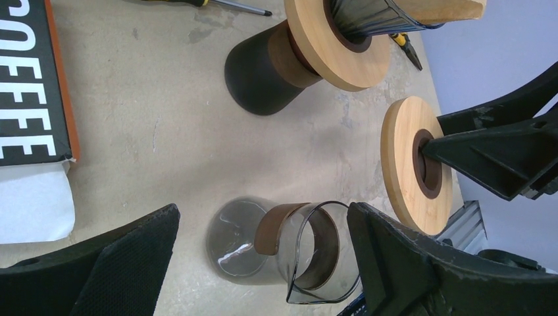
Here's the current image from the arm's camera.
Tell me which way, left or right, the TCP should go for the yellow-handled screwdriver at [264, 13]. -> left
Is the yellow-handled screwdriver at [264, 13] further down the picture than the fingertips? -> no
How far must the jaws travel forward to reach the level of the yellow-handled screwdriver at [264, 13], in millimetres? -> 305 millimetres
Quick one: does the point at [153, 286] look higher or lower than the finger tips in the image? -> lower
